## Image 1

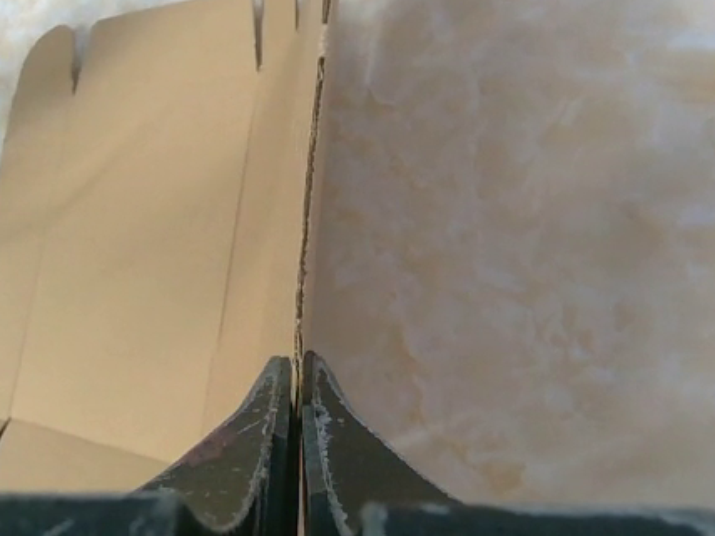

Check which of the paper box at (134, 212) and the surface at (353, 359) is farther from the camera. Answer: My answer is the paper box at (134, 212).
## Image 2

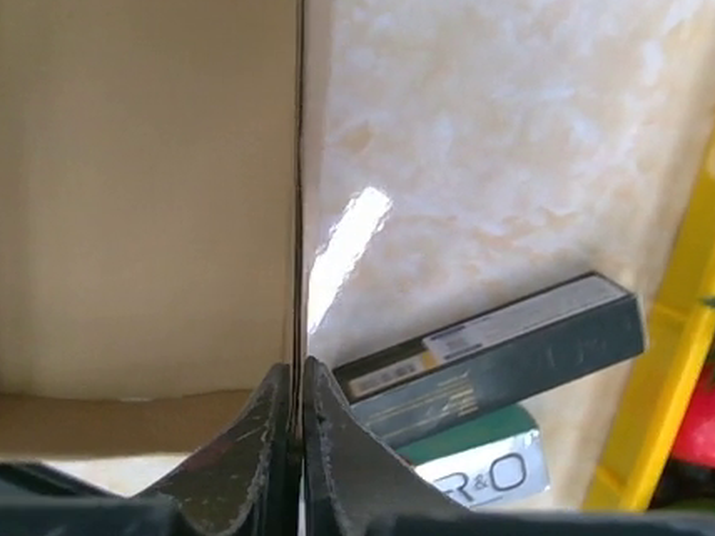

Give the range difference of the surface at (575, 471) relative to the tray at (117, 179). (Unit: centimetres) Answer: It's 11.7 cm deeper.
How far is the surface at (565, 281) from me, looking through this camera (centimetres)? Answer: Roughly 43.8 cm.
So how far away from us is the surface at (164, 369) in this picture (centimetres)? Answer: It's about 39.9 cm away.
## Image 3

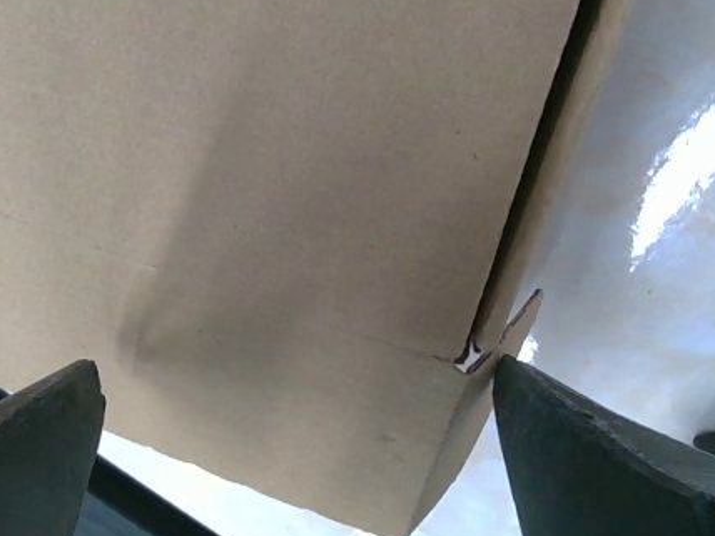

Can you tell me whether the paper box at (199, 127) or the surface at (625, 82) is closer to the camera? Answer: The paper box at (199, 127), it seems.
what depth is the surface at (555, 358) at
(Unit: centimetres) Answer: 19.4 cm, roughly.
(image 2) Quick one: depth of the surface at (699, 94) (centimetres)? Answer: The camera is 42.4 cm from the surface at (699, 94).
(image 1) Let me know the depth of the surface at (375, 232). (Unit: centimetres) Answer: The surface at (375, 232) sits about 36.8 cm away.
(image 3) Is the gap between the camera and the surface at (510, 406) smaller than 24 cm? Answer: Yes.
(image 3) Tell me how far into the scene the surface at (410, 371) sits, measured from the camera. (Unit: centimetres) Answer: It's 11.9 cm away.
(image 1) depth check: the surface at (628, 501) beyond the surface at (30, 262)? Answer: No.
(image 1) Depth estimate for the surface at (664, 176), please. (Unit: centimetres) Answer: It's about 31.0 cm away.
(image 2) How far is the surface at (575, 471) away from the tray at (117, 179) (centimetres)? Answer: ~37.4 cm
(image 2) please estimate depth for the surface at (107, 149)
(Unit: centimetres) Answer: The camera is 35.9 cm from the surface at (107, 149).
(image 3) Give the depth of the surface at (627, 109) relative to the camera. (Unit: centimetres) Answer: Its depth is about 16.6 cm.
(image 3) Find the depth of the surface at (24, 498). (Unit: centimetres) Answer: Maybe 10.2 cm.
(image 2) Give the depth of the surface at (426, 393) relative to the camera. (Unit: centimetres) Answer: It's roughly 38.7 cm from the lens.
